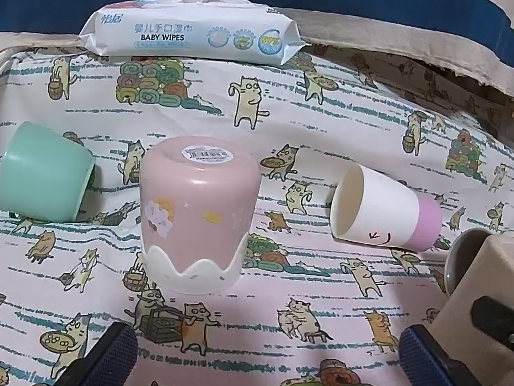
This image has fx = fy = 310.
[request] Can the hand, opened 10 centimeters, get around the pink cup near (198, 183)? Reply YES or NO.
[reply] YES
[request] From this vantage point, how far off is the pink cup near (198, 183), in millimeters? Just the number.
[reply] 176
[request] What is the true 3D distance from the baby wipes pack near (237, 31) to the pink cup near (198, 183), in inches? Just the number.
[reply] 6.7
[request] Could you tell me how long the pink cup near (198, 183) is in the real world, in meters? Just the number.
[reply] 0.114
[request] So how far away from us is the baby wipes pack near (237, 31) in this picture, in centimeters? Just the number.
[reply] 24.0
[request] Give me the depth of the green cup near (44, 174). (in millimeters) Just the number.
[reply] 225
